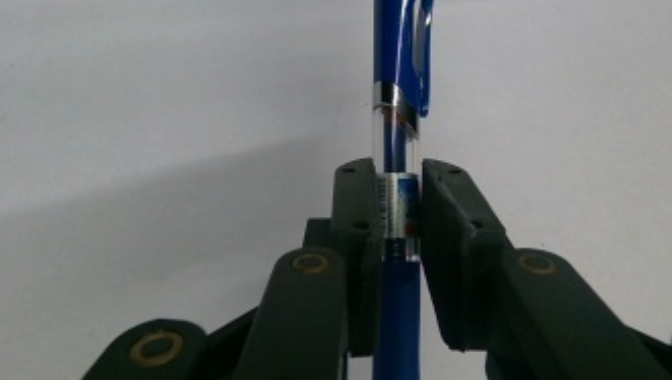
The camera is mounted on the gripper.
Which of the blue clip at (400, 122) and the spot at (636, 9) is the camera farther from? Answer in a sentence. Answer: The spot at (636, 9), it's more distant.
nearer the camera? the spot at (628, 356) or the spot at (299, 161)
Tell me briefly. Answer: The spot at (628, 356), by the look of it.
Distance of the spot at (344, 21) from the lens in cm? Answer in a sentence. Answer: Its depth is about 16.3 centimetres.
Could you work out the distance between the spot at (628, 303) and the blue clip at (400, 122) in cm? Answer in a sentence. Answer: It comes to 15.3 centimetres.
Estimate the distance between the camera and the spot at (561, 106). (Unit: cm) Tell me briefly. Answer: Depth: 18.8 centimetres.
